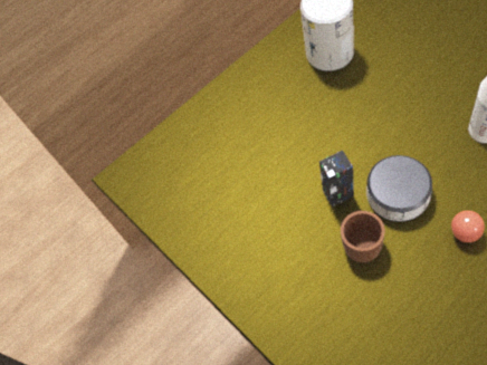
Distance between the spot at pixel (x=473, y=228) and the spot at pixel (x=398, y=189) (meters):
0.11 metres
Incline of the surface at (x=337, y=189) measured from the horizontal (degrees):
90 deg
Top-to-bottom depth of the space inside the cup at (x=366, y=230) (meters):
0.04 metres
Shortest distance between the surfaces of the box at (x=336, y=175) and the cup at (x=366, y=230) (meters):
0.04 metres
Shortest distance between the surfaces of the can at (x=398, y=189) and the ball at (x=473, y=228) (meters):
0.04 metres
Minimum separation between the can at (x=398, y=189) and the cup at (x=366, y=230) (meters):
0.02 metres
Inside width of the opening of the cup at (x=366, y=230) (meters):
0.05 metres
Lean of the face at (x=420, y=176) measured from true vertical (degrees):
89 deg
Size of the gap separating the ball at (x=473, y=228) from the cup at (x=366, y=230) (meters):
0.09 metres
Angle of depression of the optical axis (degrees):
59 deg
